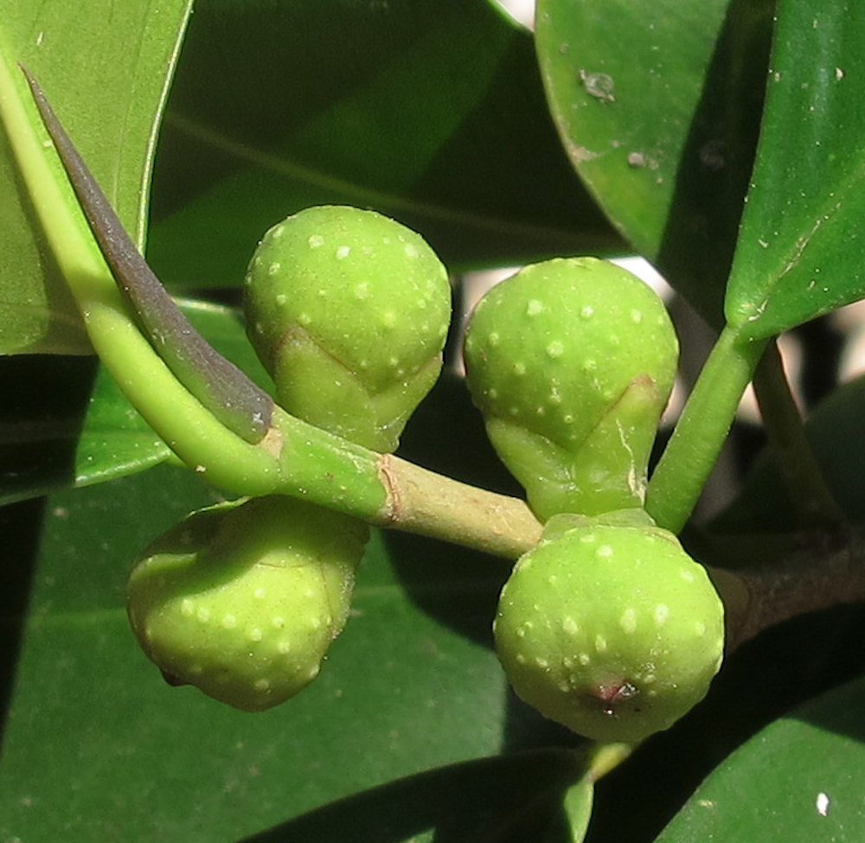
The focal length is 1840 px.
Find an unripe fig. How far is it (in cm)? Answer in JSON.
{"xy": [573, 382], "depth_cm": 8.5}
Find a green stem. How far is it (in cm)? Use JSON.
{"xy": [701, 431], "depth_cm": 8.7}
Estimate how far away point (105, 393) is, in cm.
9.7
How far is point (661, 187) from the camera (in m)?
0.106
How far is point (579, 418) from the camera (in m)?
0.086
